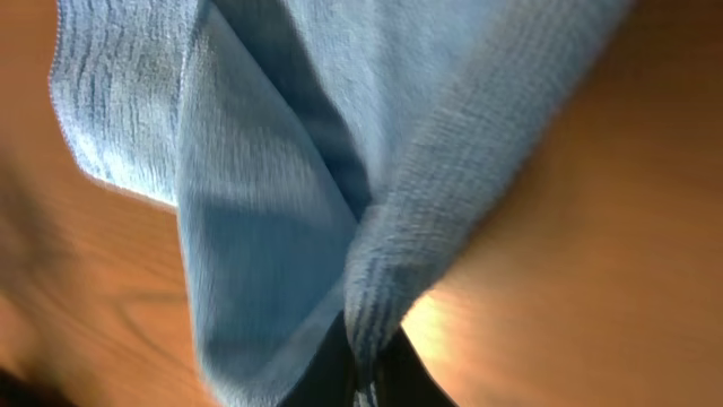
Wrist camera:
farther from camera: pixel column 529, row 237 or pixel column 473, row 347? Pixel column 473, row 347 is more distant.
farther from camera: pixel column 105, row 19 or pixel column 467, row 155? Pixel column 105, row 19 is more distant.
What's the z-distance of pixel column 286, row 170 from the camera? Depth: 16.3cm.
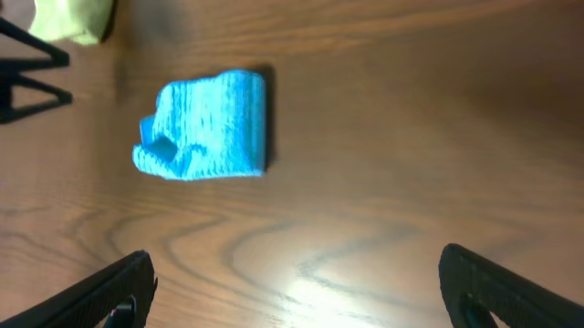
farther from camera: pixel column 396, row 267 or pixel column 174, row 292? Pixel column 174, row 292 is more distant.
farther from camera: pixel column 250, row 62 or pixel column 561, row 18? Pixel column 250, row 62 is more distant.
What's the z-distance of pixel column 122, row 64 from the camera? Depth: 45.8cm.
